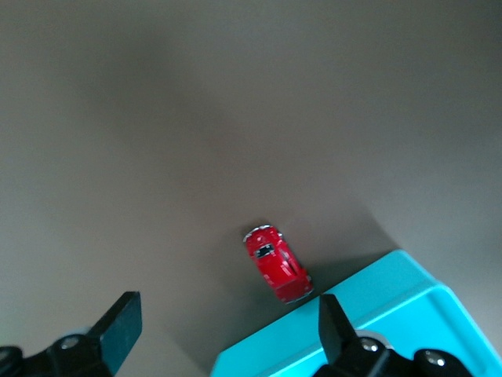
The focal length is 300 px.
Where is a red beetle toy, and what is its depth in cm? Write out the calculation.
Location: (290, 280)
Opposite edges: (254, 228), (300, 297)
Size in pixels = sqrt((300 - 254)^2 + (297 - 228)^2) = 83 px
True size ≈ 10.7 cm
Distance from the camera = focal length * true size / size in pixels = 300 * 10.7 / 83 = 38.7 cm
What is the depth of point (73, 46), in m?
0.347
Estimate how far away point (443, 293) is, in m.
0.313
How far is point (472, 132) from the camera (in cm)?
33.3
